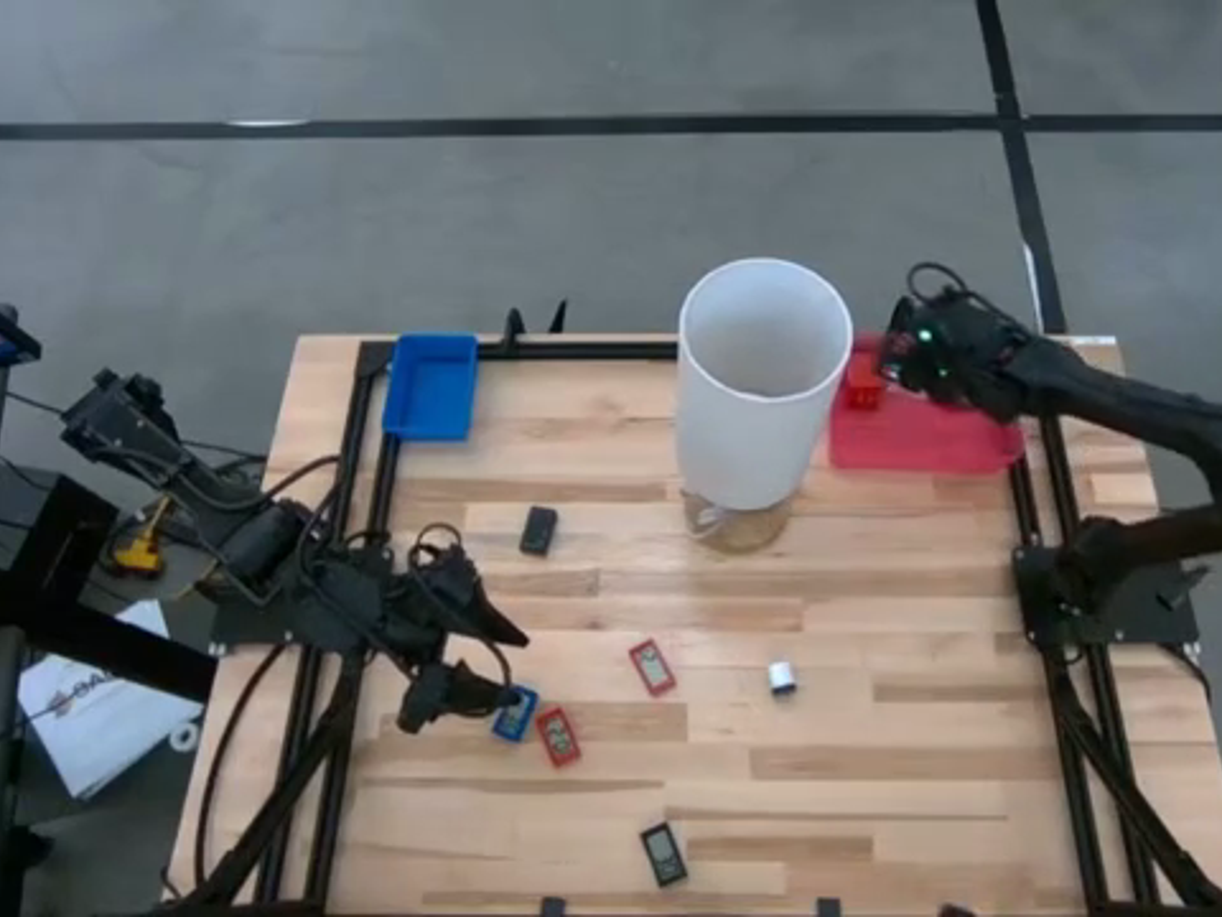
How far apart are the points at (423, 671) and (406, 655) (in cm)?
5.0
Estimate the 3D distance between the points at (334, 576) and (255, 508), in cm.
11.7
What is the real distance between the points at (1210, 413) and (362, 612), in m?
0.709
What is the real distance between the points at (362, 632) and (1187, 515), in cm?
76.8
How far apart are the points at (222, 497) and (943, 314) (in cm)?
69.6
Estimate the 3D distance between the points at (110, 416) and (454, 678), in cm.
37.6
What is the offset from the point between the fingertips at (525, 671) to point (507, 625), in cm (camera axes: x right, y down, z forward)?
-2.1, -3.9, 1.9
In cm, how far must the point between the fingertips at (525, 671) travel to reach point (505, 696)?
4.8
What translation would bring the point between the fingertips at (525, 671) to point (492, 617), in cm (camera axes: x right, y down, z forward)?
-3.5, -4.6, 1.6
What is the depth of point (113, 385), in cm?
76.6
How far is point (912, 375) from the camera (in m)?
0.975
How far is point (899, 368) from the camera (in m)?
0.959
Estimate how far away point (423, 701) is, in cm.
63.5
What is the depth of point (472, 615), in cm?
76.9
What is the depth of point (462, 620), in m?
0.772
